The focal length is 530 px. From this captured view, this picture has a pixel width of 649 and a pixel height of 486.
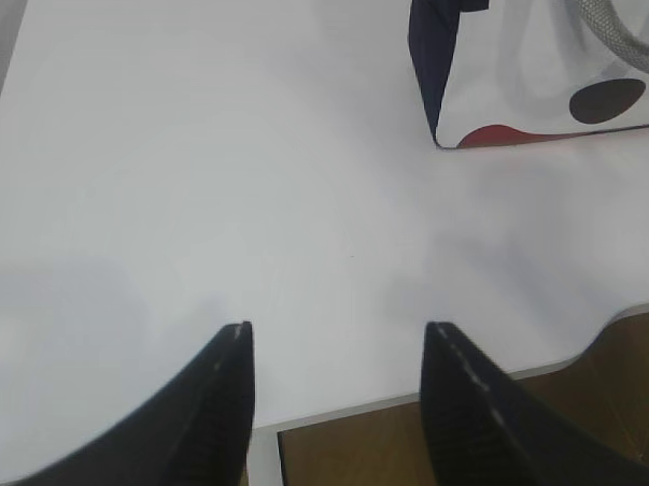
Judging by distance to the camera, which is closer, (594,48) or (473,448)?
(473,448)

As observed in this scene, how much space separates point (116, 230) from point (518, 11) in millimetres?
309

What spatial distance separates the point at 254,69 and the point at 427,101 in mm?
184

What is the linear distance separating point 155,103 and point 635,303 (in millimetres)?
415

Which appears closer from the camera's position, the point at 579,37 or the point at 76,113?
the point at 579,37

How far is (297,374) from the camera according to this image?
0.32m

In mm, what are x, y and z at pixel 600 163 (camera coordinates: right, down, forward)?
(220, -63, 420)

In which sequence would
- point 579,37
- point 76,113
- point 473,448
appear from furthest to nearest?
point 76,113 > point 579,37 > point 473,448

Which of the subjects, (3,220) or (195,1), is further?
(195,1)

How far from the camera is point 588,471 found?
0.07 m

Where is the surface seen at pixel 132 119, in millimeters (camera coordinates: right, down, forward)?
(-169, -109, 467)

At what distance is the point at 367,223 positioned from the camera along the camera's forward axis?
39.2 centimetres

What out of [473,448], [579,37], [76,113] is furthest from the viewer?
[76,113]

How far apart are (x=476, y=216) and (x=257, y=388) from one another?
7.87 inches

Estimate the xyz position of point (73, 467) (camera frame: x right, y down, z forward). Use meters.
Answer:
(-0.031, 0.028, 0.068)

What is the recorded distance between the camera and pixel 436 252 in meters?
0.37

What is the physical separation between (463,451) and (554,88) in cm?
33.0

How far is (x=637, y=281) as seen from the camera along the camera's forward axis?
1.168 feet

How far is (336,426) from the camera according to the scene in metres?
0.32

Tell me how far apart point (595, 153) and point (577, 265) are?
11.7 centimetres

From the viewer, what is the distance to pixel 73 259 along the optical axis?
37.9cm

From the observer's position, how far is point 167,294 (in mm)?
360

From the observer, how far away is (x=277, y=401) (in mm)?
315
